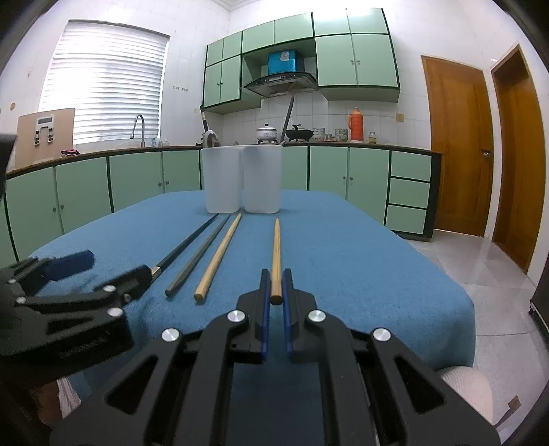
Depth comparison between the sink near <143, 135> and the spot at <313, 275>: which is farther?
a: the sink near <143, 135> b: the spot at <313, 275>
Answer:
a
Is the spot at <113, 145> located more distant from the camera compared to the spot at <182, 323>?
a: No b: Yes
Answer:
b
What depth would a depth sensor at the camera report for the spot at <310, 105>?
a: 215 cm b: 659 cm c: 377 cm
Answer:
a
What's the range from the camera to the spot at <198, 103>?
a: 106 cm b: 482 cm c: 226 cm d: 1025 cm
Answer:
c
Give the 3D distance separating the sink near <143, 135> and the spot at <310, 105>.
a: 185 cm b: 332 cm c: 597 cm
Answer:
a
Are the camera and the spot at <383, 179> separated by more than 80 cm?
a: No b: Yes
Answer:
b
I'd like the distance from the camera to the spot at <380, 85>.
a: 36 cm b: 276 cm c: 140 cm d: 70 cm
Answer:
c
